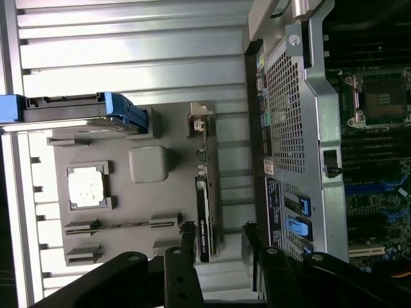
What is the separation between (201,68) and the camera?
13.58 inches

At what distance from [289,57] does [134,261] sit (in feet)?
0.68

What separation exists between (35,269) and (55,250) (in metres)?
0.04

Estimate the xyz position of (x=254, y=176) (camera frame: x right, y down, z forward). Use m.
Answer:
(0.066, 0.026, 0.334)

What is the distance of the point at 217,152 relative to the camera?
1.137 feet

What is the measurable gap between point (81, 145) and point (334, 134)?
301 mm

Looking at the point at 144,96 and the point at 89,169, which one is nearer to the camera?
the point at 89,169

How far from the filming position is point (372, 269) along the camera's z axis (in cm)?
33.5

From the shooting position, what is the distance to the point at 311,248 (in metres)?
0.21

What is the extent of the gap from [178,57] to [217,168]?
161 millimetres

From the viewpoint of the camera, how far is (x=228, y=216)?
0.35 metres

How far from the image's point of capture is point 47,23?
0.34m

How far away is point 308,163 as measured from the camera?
0.20 meters

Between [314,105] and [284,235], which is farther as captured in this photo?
[284,235]

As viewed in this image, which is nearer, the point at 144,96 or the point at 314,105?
the point at 314,105

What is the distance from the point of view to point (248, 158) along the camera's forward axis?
1.147 ft

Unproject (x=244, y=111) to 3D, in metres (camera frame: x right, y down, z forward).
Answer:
(0.055, -0.063, 0.347)
